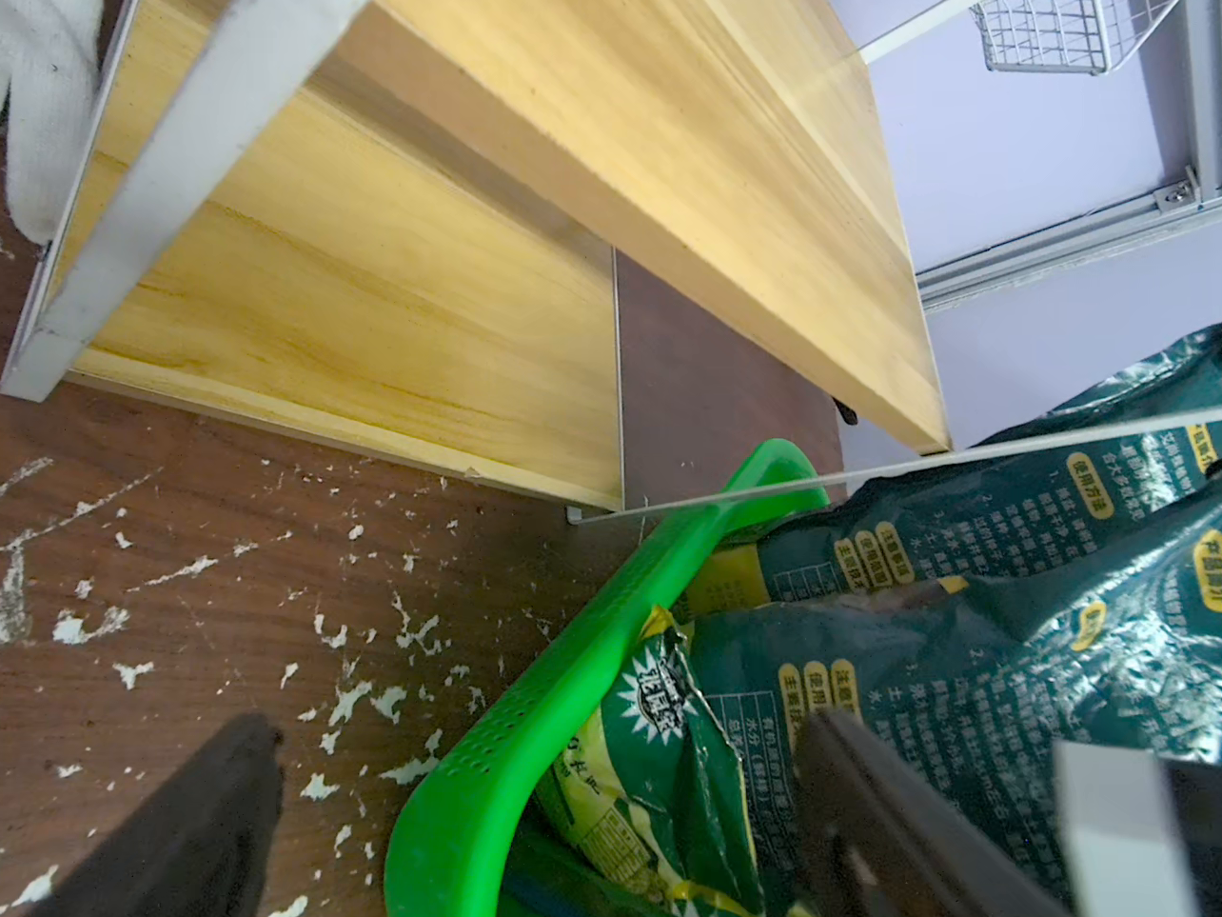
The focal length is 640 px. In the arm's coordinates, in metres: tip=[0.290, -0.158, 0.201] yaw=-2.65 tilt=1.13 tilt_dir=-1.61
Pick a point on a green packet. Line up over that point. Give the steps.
Green packet: at (644, 799)
Going straight down, the gripper lands at: (116, 715)
Error right in the image ~ 0.150 m
Error up in the image ~ -0.027 m
Image right, in the arm's axes = (cos(yaw), sin(yaw)) = (cos(-2.65), sin(-2.65)) = (-0.882, -0.472)
Image up, in the arm's axes = (-sin(yaw), cos(yaw)) = (0.472, -0.882)
Move = error right * image right + error up * image up = 0.150 * (-0.882, -0.472) + (-0.027) * (0.472, -0.882) = (-0.145, -0.047) m
New position = tip + move = (0.290, -0.158) + (-0.145, -0.047) = (0.145, -0.205) m
Distance to move = sqrt((-0.145)**2 + (-0.047)**2) = 0.152 m
Lined up already (within 0.02 m)? 0.152 >= 0.02, so no
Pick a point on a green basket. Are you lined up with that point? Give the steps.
Green basket: at (454, 830)
Going straight down, the gripper lands at: (116, 715)
Error right in the image ~ 0.078 m
Error up in the image ~ -0.030 m
Image right, in the arm's axes = (cos(yaw), sin(yaw)) = (cos(-2.65), sin(-2.65)) = (-0.882, -0.472)
Image up, in the arm's axes = (-sin(yaw), cos(yaw)) = (0.472, -0.882)
Move = error right * image right + error up * image up = 0.078 * (-0.882, -0.472) + (-0.030) * (0.472, -0.882) = (-0.083, -0.010) m
New position = tip + move = (0.290, -0.158) + (-0.083, -0.010) = (0.207, -0.168) m
Distance to move = sqrt((-0.083)**2 + (-0.010)**2) = 0.084 m
Lined up (within 0.02 m)? 0.084 >= 0.02, so no
